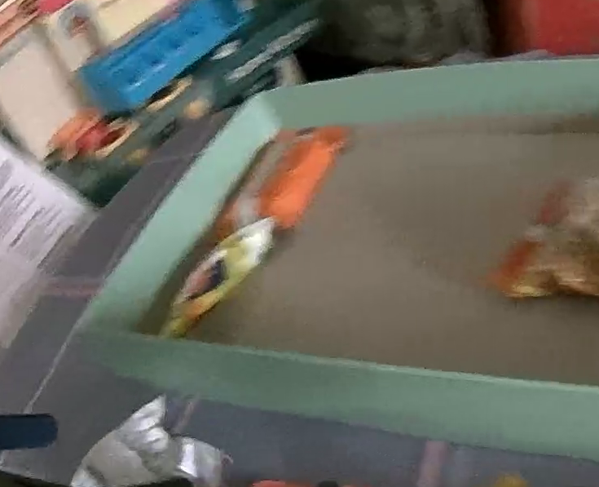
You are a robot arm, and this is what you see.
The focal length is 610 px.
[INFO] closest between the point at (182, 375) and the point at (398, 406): The point at (398, 406).
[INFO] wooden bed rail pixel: No wooden bed rail visible.
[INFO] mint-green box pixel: (429, 401)
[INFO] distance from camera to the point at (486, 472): 23.7 cm.
